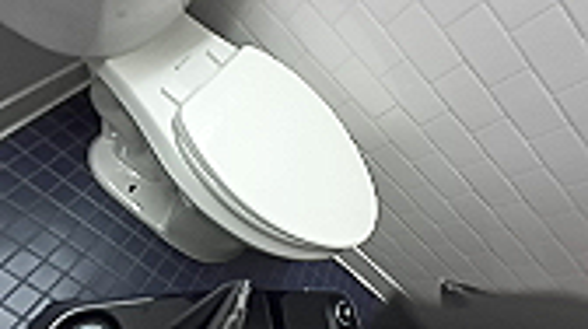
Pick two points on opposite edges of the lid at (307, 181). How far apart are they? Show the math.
True size ≈ 41.0 cm
Endpoints: (210, 84), (361, 235)
Size in pixels = √((361 - 210)² + (235 - 84)²) = 214 px
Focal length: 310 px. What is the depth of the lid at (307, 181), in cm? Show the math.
Depth = focal length × true size / size in pixels = 310 × 41.0 / 214 = 59.4 cm
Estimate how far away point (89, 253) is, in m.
0.765
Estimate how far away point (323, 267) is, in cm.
119.2
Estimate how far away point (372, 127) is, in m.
0.781
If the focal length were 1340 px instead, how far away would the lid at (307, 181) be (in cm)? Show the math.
Depth = focal length × true size / size in pixels = 1340 × 41.0 / 214 = 256.7 cm
